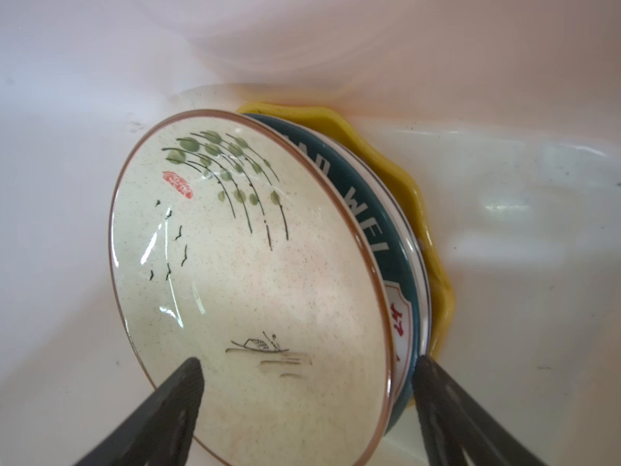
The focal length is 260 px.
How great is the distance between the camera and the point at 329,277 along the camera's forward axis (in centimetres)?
12.3

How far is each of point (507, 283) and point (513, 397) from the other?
2.34 inches

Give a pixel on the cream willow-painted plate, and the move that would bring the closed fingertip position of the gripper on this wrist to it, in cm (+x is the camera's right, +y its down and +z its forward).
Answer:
(245,262), offset (-3.4, -3.1, 5.0)

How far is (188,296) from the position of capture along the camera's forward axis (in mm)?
176

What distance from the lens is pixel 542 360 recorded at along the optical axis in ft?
0.431

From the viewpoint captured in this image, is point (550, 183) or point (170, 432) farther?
point (550, 183)

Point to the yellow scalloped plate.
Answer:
[422, 226]

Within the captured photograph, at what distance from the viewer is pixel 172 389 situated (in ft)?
0.250

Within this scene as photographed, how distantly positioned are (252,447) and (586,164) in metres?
0.205

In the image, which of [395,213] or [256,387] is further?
[256,387]

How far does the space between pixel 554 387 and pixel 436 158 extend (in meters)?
0.120

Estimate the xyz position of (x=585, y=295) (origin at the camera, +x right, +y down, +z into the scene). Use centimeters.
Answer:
(12.2, 2.6, 11.8)

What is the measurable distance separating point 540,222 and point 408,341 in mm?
78

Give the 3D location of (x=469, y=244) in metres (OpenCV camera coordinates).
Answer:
(0.080, 0.005, 0.133)

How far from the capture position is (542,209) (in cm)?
11.7

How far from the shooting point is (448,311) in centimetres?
12.1

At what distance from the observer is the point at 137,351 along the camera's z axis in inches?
6.71

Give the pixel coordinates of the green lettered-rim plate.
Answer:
[377,225]

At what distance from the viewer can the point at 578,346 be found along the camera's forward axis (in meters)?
0.124
